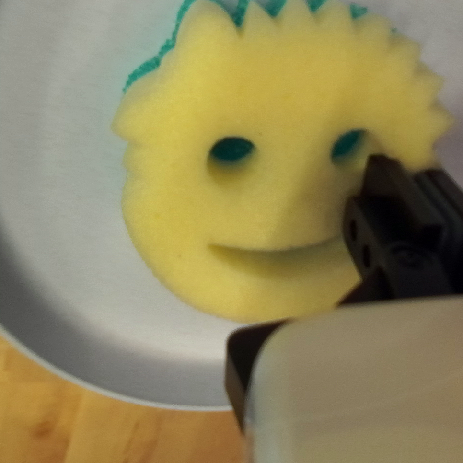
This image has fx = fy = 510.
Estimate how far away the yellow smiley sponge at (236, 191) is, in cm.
14.3
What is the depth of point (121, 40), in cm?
15.8
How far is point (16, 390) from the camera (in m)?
0.236
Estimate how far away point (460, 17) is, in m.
0.179
